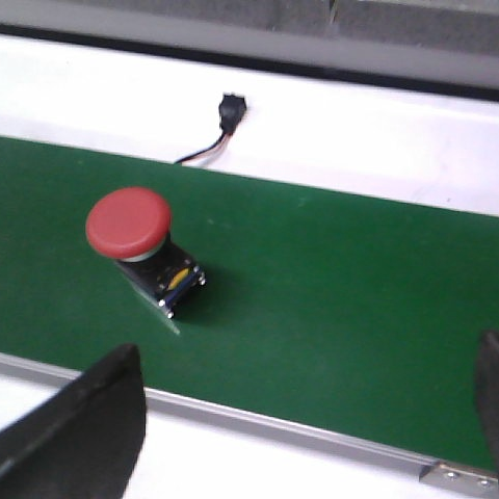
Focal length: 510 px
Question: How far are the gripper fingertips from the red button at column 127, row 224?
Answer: Distance is 137mm.

